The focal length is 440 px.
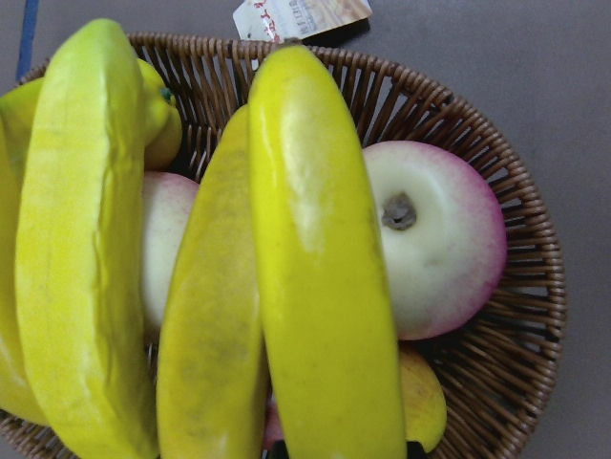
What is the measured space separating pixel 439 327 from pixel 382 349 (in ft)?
0.205

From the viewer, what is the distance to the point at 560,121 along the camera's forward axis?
225 mm

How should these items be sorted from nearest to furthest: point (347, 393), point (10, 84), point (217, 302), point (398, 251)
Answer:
point (347, 393), point (217, 302), point (398, 251), point (10, 84)

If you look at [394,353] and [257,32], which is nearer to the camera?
[394,353]

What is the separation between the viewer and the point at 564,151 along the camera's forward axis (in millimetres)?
224

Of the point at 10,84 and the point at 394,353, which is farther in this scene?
the point at 10,84

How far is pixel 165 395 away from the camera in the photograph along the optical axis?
136 millimetres

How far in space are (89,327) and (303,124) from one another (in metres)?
0.096

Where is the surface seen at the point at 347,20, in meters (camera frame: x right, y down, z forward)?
(0.022, -0.112, 0.238)

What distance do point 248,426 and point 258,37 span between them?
0.201 meters

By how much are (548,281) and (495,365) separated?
4.7 cm

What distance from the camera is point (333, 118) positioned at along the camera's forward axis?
0.122m

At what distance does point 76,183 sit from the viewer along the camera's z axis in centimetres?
14.8

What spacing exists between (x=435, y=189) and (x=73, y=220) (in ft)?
0.409

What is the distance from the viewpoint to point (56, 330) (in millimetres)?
145

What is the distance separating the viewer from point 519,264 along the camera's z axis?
0.198m

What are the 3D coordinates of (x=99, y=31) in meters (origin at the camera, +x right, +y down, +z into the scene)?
(-0.078, -0.074, 0.166)

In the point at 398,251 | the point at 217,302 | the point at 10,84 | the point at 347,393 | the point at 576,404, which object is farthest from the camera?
the point at 10,84

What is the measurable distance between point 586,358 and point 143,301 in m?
0.212

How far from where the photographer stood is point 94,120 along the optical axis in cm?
15.3

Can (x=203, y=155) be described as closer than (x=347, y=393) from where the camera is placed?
No

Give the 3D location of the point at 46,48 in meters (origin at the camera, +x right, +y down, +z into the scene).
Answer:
(-0.167, -0.115, 0.281)

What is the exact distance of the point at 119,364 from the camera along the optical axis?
15.2 centimetres
